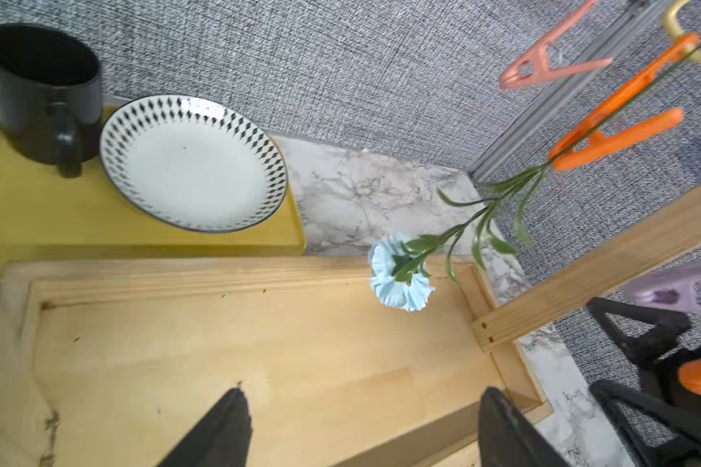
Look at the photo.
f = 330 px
If the gripper swept sideways toward the black mug, which of its sides, right or left, would the gripper reach last, as seen from the camera? left
If a waterline drawn on the image rose steadily from its bottom edge, which of the blue flower located at (x=397, y=294) or the black mug would it reach first? the blue flower
Would pushing the black mug to the right, as seen from the camera, move it toward the blue flower located at (x=397, y=294)? yes
